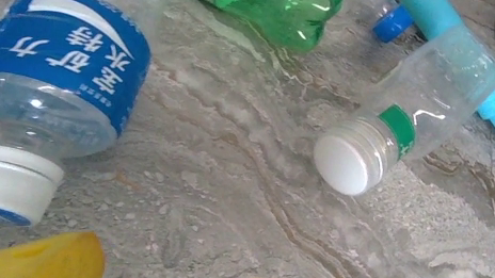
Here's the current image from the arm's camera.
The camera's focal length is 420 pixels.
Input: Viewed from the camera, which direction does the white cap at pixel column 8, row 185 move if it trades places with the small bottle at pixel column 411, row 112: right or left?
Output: right
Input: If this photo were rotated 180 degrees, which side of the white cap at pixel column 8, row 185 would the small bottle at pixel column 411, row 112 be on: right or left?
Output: left
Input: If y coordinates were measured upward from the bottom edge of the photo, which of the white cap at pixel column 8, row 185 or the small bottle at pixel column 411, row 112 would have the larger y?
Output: the small bottle
